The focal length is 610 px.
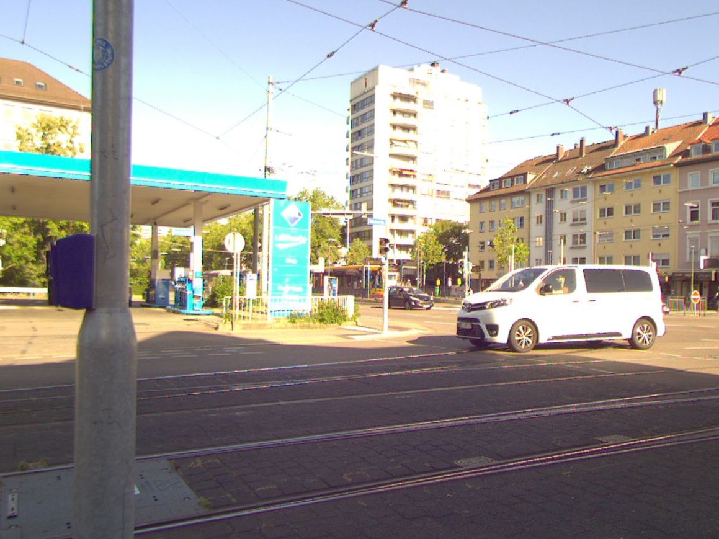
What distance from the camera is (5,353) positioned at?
12211 mm

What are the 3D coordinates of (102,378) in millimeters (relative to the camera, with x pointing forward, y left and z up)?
(8317, 3477, -1419)

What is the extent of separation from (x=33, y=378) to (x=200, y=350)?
4325 millimetres

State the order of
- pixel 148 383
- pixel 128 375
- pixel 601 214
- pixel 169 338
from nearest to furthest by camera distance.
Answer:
pixel 148 383
pixel 128 375
pixel 169 338
pixel 601 214

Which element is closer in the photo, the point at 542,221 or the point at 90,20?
the point at 90,20

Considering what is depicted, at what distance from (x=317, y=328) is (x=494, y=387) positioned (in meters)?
10.6

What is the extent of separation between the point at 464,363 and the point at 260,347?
478cm

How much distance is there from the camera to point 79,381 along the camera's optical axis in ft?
26.4

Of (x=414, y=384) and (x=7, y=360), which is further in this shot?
(x=7, y=360)

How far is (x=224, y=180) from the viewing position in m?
23.2

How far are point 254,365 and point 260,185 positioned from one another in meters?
15.1

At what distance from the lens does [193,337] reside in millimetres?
15343

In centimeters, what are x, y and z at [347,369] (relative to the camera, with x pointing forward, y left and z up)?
(947, 19, -150)

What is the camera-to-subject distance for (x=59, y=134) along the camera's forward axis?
58.1m

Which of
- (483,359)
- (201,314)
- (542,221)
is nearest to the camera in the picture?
(483,359)

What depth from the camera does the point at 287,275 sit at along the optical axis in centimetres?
1991

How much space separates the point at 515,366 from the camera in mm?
9874

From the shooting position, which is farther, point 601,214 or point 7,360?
point 601,214

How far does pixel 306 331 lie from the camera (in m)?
17.2

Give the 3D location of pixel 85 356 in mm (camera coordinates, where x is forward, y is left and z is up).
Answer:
(11451, 5101, -1554)

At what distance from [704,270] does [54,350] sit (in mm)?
60516

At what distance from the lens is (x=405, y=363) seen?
33.6 ft

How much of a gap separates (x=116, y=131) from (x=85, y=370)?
8586 mm
